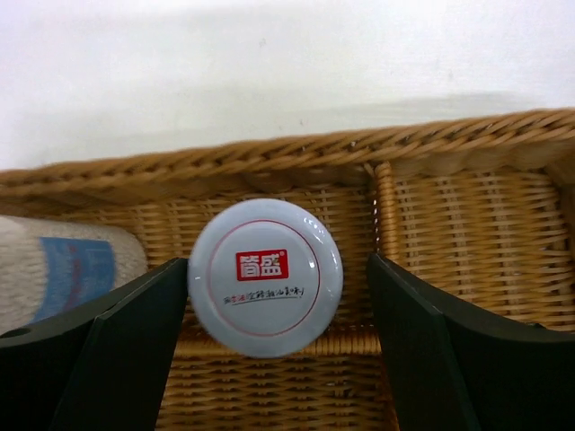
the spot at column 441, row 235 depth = 21.7 centimetres
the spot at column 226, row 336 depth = 13.8 centimetres
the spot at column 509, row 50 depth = 23.4 centimetres
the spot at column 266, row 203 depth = 13.9 centimetres
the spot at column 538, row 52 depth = 23.1 centimetres
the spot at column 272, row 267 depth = 13.6 centimetres
